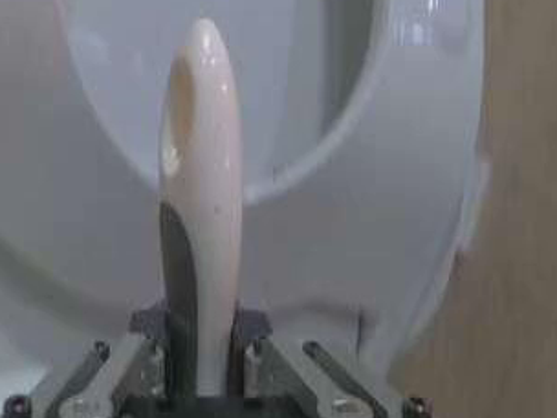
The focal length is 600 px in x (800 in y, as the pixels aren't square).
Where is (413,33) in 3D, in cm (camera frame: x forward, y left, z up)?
(36.9, -7.8, 7.9)

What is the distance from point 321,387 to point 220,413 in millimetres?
23

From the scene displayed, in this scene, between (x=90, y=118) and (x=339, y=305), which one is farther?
(x=339, y=305)

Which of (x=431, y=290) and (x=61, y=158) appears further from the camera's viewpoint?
(x=431, y=290)

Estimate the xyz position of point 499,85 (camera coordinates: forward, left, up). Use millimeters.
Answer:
(729, -249, 109)

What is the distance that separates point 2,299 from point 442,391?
20.94 inches

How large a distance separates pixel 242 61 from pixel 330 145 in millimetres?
89

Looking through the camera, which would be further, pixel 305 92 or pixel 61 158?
pixel 305 92

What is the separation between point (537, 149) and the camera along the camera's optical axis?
26.46 inches

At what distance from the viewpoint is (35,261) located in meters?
0.309

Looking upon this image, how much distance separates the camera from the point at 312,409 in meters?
0.135

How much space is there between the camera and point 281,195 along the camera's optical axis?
1.132 feet

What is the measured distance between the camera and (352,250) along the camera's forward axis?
14.98 inches

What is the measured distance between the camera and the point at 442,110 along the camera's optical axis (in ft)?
1.251

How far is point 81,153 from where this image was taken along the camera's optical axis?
0.950 feet

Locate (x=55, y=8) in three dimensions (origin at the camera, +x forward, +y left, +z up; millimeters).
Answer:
(264, 106, 71)

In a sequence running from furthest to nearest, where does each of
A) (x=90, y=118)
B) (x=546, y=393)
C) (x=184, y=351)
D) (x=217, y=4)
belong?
1. (x=546, y=393)
2. (x=217, y=4)
3. (x=90, y=118)
4. (x=184, y=351)

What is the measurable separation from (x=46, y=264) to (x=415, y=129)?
0.224 meters

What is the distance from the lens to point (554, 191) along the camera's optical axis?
0.649m

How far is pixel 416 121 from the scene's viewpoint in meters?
0.374

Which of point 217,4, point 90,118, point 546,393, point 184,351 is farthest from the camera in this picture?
point 546,393

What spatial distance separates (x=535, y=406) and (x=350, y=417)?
55.4 centimetres

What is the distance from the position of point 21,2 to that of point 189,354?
0.167 metres
